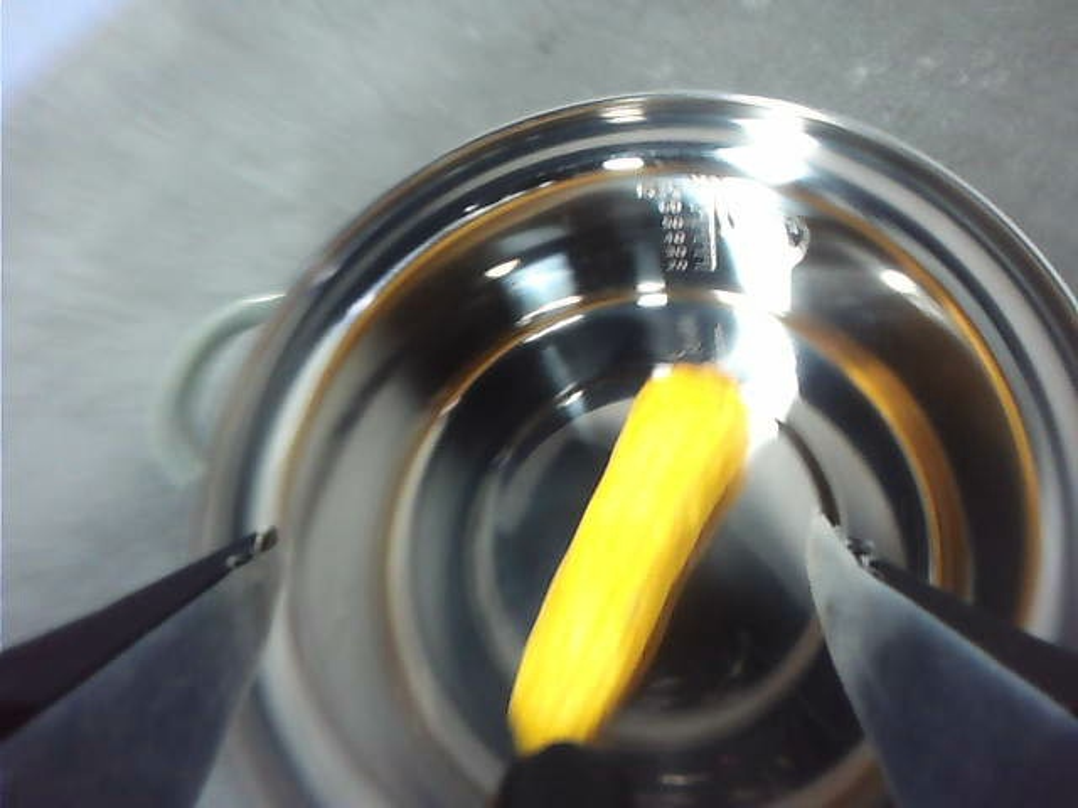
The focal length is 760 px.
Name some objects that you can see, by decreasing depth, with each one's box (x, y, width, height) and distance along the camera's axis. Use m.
- stainless steel pot: [199, 96, 879, 709]; 0.274 m
- yellow corn cob: [509, 364, 239, 390]; 0.233 m

